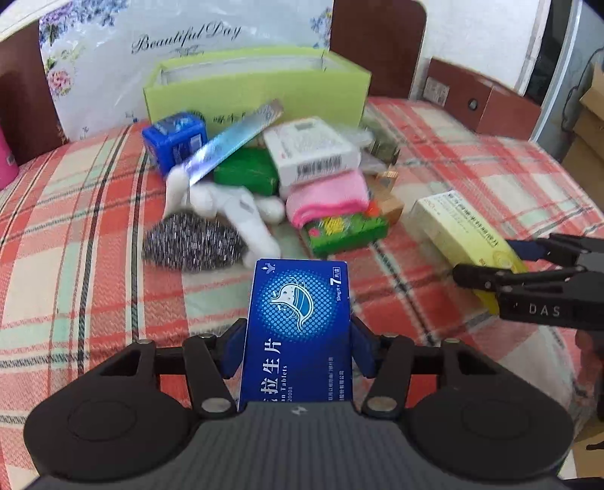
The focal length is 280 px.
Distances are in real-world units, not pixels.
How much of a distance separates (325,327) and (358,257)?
10.6 cm

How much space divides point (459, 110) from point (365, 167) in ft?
1.334

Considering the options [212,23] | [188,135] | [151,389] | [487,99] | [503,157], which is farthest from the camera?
[503,157]

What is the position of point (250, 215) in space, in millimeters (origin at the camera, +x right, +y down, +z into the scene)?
(-35, -29, 199)

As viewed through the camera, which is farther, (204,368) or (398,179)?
(398,179)

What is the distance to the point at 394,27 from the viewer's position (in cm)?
38.0

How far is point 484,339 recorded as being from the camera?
0.189 m

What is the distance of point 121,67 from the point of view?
0.978 ft

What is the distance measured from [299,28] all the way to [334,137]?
0.960 feet

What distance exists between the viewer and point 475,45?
0.450 metres

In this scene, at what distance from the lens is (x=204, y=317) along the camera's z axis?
18.6 centimetres

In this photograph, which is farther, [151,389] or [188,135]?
[188,135]

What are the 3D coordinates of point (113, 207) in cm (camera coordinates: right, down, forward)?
(-19.2, -5.0, 24.5)

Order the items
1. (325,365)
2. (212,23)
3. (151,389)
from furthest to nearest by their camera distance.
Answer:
1. (212,23)
2. (325,365)
3. (151,389)

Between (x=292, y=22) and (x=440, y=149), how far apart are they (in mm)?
318

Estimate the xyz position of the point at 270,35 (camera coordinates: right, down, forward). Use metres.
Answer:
(-0.045, -0.355, 0.350)

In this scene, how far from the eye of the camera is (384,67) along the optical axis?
1.475 ft

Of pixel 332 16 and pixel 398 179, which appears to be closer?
pixel 398 179

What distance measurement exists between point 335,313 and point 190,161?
181 mm

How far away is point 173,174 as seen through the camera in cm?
16.5

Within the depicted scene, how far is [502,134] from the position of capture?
0.468m

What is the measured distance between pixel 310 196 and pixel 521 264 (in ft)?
0.667

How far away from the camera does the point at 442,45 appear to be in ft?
1.464
